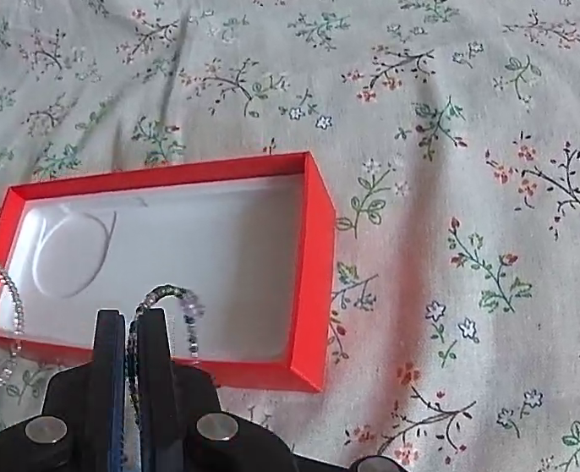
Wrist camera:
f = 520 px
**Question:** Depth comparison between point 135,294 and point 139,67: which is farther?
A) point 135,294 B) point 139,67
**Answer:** B

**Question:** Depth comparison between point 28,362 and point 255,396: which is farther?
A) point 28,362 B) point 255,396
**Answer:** A

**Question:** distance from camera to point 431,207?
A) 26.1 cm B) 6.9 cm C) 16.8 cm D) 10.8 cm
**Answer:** A

